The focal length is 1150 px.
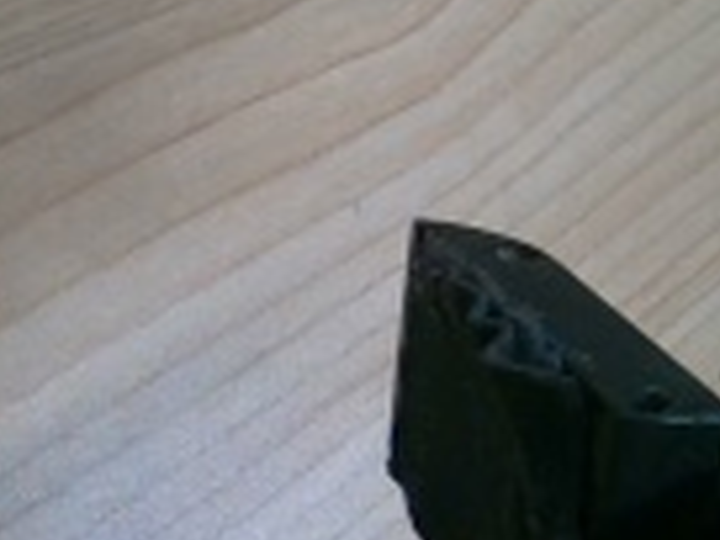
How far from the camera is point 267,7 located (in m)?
0.144

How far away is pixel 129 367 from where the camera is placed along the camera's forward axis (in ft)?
0.427

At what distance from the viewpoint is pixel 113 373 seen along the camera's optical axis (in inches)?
5.06

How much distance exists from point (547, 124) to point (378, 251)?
0.127 ft

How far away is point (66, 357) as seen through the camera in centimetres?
12.4

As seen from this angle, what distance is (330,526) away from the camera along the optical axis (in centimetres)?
15.2

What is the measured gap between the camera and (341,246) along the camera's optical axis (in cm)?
15.3

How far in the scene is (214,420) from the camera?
139mm

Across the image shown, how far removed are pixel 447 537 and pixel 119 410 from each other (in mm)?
45

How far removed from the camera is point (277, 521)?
146 millimetres

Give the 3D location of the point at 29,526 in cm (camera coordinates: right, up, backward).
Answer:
(-3.6, -2.8, -12.1)

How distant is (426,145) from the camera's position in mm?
163

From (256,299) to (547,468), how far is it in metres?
0.065

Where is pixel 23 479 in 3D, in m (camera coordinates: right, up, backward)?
(-0.036, -0.023, -0.121)

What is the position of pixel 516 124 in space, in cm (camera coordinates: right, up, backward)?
(2.1, 2.1, -17.6)

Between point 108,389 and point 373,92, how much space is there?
5.5cm
